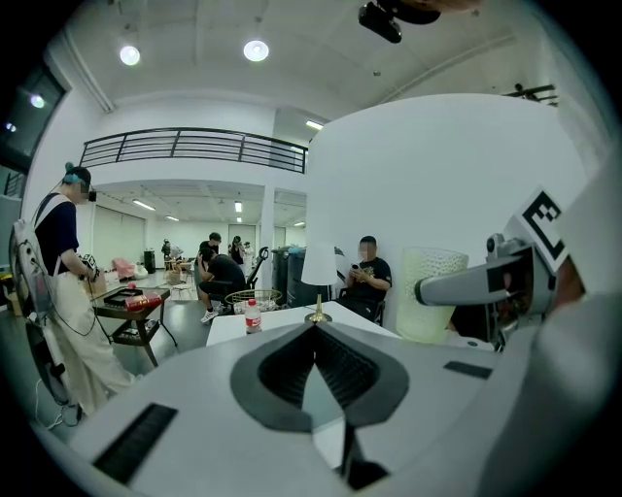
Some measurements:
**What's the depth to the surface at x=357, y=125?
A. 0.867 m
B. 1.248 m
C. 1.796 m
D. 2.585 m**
C

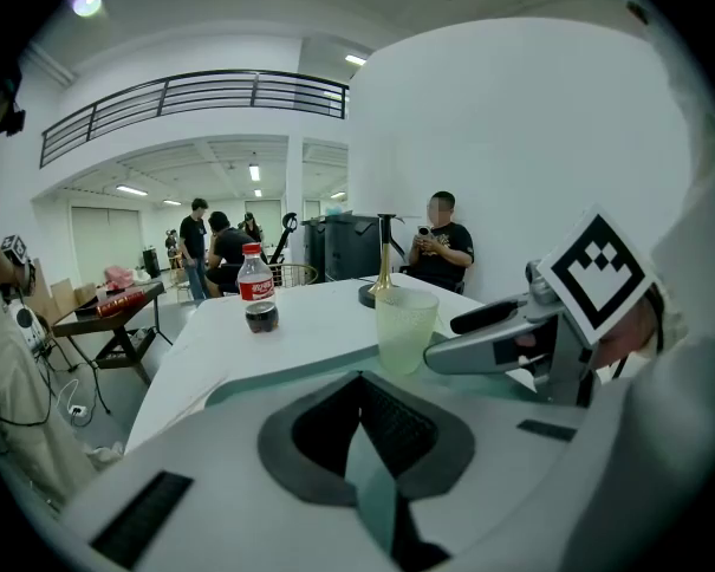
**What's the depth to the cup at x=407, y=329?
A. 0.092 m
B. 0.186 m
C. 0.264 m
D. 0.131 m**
B

